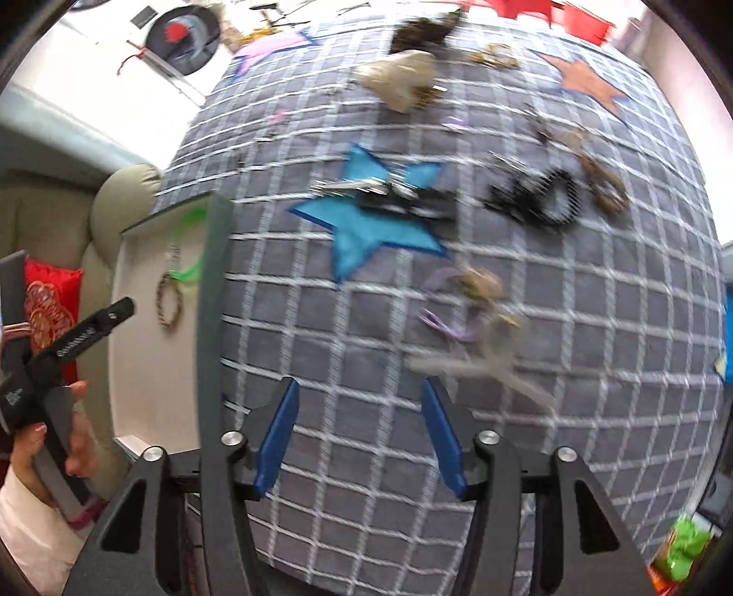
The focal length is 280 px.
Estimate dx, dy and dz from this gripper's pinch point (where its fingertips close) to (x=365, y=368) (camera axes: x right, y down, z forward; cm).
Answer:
(0.4, 0.4, 7.4)

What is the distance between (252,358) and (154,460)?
17.6 centimetres

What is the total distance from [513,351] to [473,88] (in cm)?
25.8

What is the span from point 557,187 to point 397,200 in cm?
14.1

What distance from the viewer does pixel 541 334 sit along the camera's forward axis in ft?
0.564

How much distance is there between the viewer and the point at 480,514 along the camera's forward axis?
48mm

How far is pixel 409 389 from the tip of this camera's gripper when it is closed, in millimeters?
75

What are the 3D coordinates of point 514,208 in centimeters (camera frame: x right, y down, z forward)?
(12.1, -8.1, 18.5)

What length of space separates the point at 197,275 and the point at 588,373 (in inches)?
14.03

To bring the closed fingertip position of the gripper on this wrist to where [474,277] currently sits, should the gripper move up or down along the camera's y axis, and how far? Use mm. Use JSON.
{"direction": "up", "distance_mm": 61}

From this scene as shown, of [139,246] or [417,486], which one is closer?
[417,486]

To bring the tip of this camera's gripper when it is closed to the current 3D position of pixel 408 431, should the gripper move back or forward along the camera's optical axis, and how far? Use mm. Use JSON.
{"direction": "forward", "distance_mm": 61}

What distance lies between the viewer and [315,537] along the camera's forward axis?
19.7 cm

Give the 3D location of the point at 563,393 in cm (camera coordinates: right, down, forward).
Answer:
(15.0, 5.9, 16.2)

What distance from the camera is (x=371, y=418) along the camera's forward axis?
0.650 feet

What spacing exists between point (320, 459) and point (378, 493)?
55mm

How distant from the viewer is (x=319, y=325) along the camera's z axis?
21.7 centimetres

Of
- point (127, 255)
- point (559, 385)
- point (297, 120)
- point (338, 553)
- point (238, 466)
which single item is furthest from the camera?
point (127, 255)

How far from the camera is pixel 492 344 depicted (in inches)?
7.13

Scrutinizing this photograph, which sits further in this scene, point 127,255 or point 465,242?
point 127,255

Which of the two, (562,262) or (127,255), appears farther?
(127,255)

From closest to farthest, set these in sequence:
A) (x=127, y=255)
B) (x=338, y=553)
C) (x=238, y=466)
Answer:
1. (x=238, y=466)
2. (x=338, y=553)
3. (x=127, y=255)

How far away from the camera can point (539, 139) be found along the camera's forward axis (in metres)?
0.182

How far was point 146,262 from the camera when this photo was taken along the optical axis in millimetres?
288

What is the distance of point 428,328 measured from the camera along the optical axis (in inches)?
7.64

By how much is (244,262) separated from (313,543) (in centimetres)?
27.3

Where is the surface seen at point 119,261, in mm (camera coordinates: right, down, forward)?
(-334, -72, 283)
